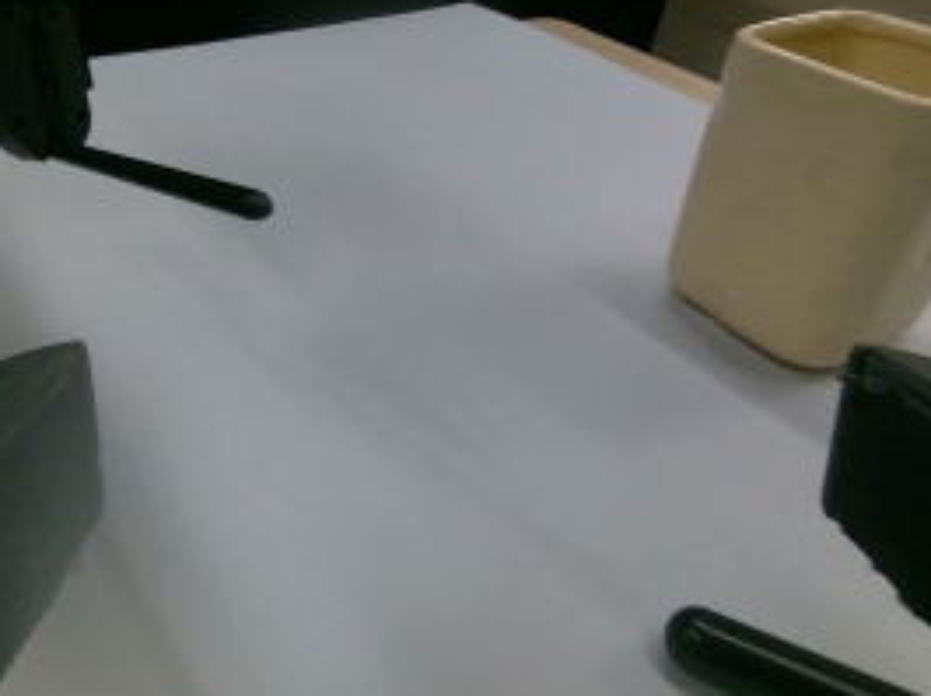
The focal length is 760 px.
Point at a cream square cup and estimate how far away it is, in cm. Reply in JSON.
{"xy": [859, 176], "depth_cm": 23.7}
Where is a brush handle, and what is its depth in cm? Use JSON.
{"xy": [806, 676], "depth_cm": 17.8}
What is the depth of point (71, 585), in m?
0.207
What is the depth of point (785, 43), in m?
0.284
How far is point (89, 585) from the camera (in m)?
0.207
